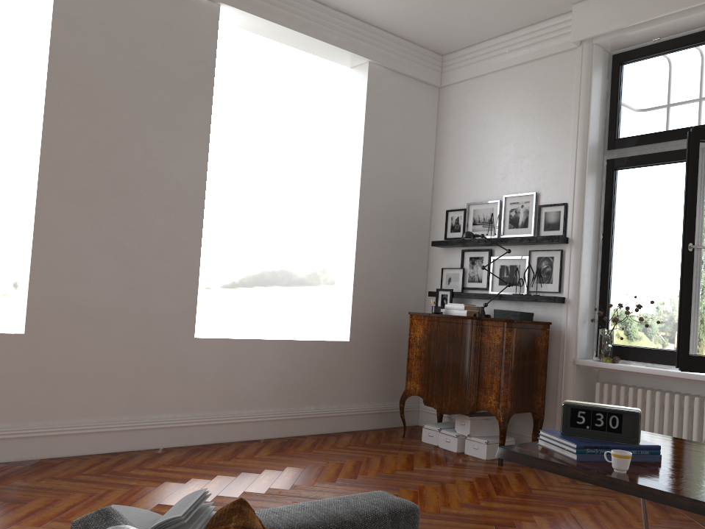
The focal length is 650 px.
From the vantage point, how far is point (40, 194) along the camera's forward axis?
15.1 feet

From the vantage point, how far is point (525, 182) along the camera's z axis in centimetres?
615

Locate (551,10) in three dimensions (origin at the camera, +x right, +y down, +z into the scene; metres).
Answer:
(1.79, -2.28, 5.92)

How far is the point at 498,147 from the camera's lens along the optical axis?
644cm

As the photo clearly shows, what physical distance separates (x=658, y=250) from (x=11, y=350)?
5007 mm

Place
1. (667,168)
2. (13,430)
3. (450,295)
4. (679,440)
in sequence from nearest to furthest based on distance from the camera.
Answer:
(679,440), (13,430), (667,168), (450,295)

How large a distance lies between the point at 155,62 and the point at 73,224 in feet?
4.69

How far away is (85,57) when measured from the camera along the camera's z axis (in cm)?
480

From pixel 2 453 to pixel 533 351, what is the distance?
4132 mm

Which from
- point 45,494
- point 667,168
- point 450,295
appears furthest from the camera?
point 450,295

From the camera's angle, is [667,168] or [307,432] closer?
[667,168]

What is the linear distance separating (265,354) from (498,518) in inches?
101

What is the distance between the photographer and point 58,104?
468 centimetres

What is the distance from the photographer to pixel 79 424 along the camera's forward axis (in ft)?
15.5

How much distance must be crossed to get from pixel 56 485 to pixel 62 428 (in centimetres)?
73

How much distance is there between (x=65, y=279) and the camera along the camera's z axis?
470 centimetres

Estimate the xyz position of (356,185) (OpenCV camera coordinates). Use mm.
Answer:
(41, -779, 6488)

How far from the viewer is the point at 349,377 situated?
6.35 metres

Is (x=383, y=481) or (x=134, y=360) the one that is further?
(x=134, y=360)

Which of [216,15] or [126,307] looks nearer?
[126,307]

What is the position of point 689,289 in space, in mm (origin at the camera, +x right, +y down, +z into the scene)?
(2388, 178, 4624)

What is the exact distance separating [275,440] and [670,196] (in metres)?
3.92

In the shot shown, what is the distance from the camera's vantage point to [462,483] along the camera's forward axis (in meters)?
4.71
